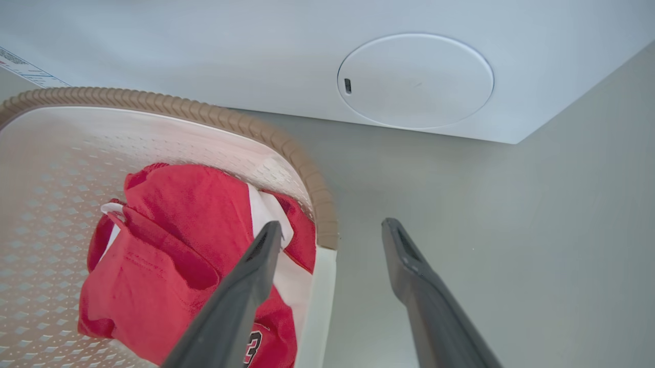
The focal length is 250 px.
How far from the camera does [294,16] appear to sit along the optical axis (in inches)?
6.21

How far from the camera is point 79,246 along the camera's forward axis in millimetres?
249

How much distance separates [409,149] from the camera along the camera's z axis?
0.264 m

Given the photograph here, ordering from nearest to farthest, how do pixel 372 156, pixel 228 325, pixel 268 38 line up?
1. pixel 228 325
2. pixel 268 38
3. pixel 372 156

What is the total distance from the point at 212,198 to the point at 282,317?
0.375 ft

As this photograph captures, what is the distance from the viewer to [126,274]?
0.192m

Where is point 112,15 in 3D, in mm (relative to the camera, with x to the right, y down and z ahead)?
(-160, -140, 176)

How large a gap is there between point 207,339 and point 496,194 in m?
0.258

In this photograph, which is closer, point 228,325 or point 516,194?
point 228,325

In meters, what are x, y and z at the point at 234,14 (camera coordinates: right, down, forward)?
(-0.062, -0.125, 0.162)

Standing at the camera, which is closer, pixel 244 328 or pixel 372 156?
pixel 244 328

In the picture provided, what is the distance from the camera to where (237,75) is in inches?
8.84

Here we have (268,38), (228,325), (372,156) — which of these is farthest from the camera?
(372,156)

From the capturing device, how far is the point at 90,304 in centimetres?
21.0

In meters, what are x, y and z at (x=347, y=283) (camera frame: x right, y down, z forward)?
(0.020, 0.080, 0.252)

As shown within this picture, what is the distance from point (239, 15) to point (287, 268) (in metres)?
0.185

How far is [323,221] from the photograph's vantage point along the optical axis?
11.8cm

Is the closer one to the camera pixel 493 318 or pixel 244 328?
pixel 244 328

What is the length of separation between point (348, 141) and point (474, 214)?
147 mm

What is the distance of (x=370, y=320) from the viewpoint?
24.0 centimetres

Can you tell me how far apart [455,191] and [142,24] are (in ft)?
0.978

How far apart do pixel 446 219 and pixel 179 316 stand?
9.50 inches

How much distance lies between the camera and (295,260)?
21.0 centimetres
